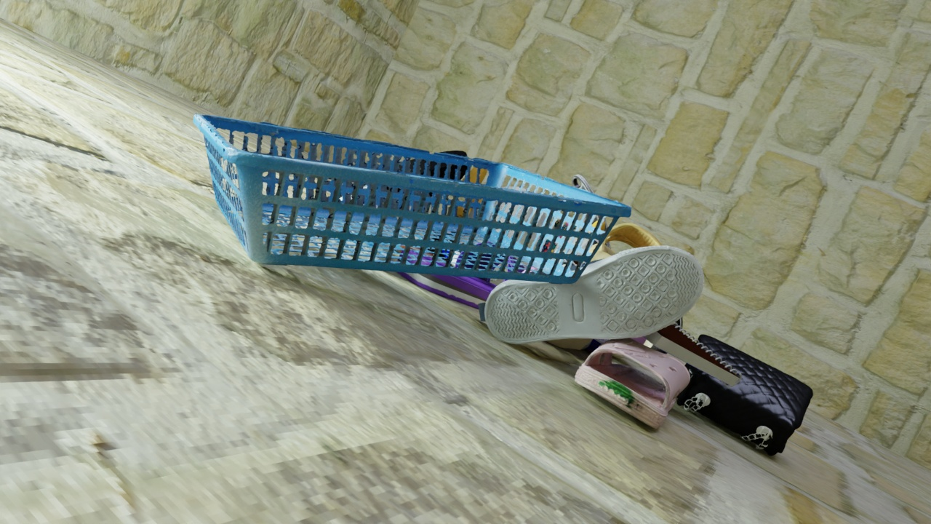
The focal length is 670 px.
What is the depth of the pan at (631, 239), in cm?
119.1
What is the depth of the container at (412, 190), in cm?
63.9
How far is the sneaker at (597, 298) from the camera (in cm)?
71.3
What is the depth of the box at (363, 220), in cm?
85.4
